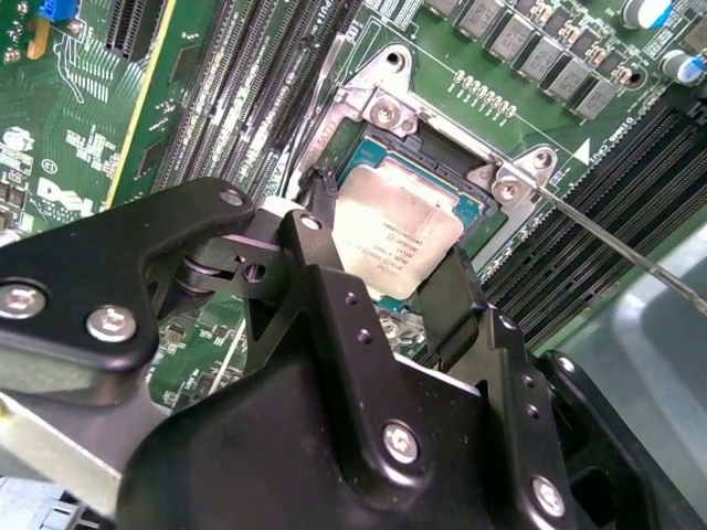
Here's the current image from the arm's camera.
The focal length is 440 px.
Which sits further from the lens, point (91, 155) or point (219, 245)?
Answer: Point (91, 155) is the more distant one.
Camera-to-point (577, 243) range?
Answer: That's 15.4cm.
How far away from the viewer does point (702, 421) sit?
Answer: Maybe 12.5cm.
